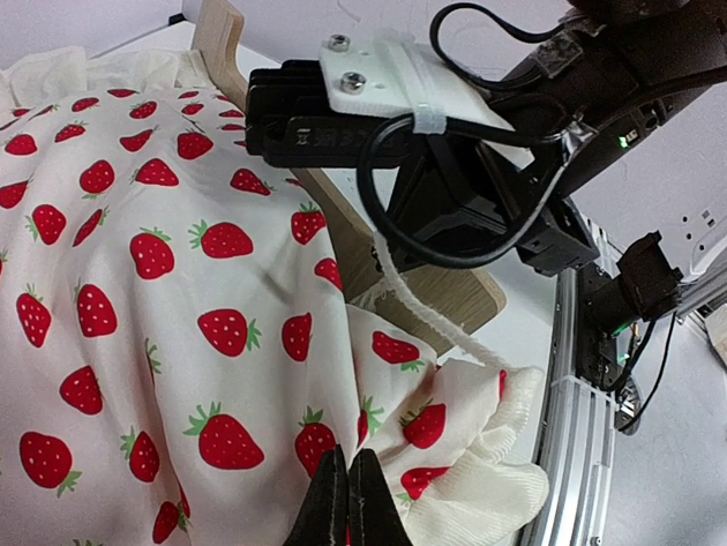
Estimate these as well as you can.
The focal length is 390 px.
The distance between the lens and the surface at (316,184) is 27 cm.
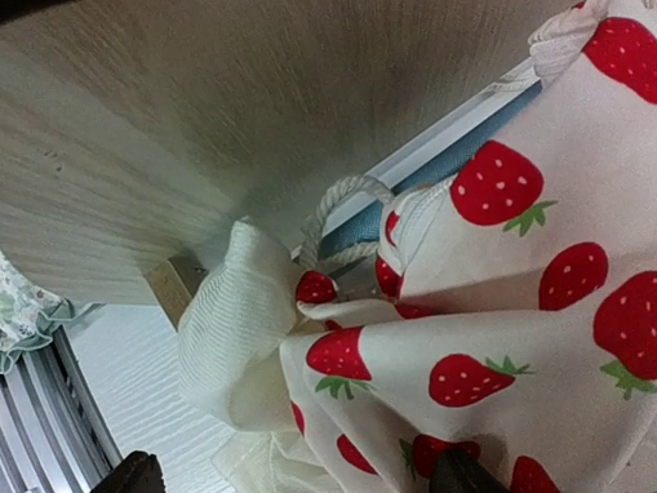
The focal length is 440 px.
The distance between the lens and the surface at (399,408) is 10 cm.
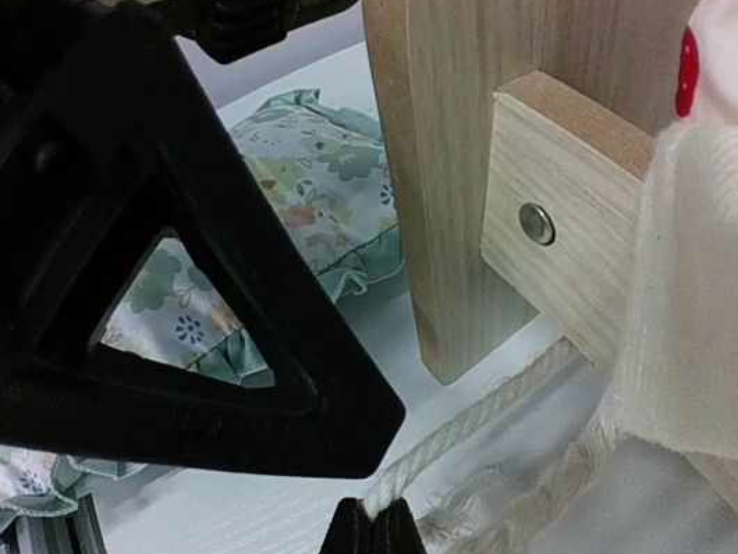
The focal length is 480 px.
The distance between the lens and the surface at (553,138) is 8 cm.
